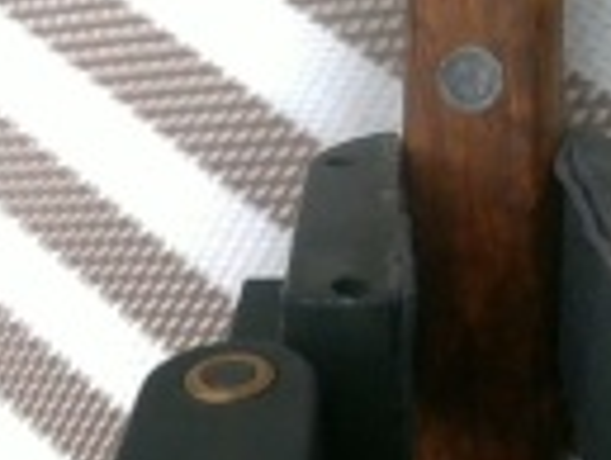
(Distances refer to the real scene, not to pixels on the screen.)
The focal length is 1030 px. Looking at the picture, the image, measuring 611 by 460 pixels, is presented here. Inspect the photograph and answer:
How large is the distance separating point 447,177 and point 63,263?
6.3 centimetres

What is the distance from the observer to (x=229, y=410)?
0.072 metres

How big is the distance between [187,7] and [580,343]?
6.7 cm

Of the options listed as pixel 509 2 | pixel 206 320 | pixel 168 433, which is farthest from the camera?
pixel 206 320

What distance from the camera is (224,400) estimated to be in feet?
0.239

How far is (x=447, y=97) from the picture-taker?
10.0 centimetres

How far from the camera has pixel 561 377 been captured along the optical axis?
0.321 feet

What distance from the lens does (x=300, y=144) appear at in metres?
0.125

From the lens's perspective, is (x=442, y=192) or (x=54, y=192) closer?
(x=442, y=192)

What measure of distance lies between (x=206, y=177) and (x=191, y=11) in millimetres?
20

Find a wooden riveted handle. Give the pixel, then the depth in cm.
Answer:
[480, 7], 9.9 cm

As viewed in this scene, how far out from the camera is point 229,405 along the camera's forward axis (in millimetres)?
72

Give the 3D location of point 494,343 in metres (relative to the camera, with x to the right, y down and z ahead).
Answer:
(0.019, 0.011, 0.098)

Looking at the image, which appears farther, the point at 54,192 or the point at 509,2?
the point at 54,192

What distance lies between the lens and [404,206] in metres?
0.095

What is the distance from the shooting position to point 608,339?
0.270 ft

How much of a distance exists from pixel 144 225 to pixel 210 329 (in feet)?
0.053

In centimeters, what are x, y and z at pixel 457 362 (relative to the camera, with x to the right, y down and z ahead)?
(1.5, 1.3, 10.0)
